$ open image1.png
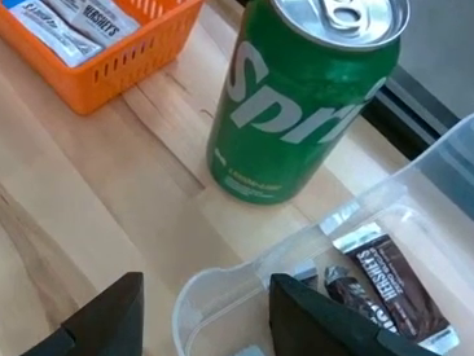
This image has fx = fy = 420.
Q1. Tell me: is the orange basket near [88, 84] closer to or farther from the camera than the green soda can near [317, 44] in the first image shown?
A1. Farther.

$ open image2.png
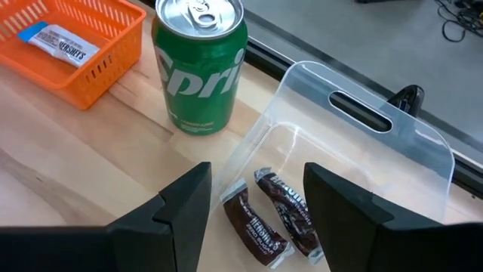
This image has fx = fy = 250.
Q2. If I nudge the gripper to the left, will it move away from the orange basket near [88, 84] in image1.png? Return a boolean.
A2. False

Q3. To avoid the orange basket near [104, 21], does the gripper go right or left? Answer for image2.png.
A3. Right.

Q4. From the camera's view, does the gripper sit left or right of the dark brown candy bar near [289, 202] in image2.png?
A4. Left.

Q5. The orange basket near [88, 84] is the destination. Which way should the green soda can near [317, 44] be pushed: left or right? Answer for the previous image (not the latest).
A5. Left.

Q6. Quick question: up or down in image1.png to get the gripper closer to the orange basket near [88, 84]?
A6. Up.

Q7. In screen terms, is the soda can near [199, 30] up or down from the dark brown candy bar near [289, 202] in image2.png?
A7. Up.

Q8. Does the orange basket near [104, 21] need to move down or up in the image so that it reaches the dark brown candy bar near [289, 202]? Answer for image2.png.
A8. Down.

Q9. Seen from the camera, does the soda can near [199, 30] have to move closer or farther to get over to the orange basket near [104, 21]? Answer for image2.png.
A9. Farther.

